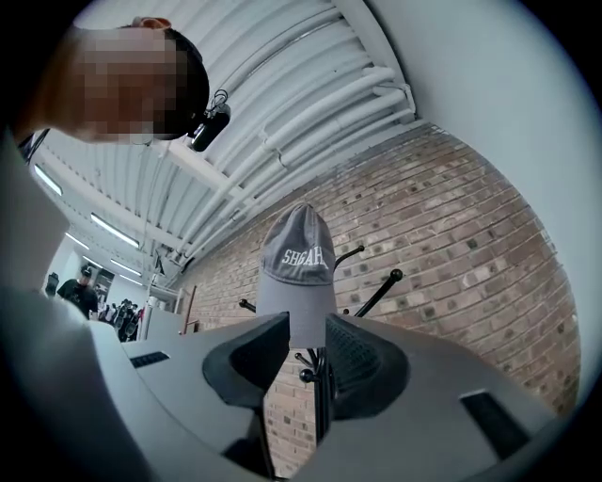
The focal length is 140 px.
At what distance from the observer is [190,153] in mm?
1097

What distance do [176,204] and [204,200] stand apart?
0.553 m

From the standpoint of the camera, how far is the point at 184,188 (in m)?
1.486

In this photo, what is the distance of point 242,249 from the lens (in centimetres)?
134.1

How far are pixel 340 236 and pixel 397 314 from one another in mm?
448

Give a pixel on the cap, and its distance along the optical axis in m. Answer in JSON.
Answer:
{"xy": [295, 267], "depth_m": 0.194}

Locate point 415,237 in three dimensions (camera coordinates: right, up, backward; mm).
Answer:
(471, 21, -502)

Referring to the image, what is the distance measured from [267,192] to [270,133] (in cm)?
57.5

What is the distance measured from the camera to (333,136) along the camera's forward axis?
32.79 inches

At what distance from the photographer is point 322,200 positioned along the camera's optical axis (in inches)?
37.84

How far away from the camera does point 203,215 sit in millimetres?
1393

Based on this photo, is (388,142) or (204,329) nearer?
(388,142)

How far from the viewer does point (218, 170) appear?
135.7 centimetres

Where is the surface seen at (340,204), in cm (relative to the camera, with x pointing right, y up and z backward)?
(23.5, 23.3, -83.9)

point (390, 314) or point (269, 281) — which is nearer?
point (269, 281)

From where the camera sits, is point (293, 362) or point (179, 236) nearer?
point (293, 362)

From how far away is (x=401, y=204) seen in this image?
23.63 inches

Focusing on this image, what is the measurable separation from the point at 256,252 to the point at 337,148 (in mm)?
1046
